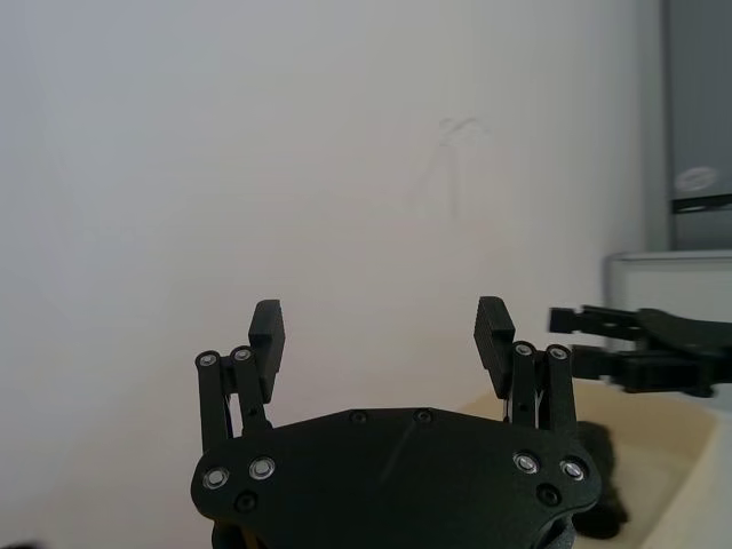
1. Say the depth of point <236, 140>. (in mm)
366 millimeters.
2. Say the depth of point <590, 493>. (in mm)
101 millimeters.
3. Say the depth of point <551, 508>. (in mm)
97 millimeters.
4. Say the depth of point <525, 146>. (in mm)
667 millimeters.
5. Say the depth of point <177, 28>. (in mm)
328 millimeters.
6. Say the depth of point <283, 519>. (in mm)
97 millimeters.
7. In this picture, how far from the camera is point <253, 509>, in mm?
102 millimeters.
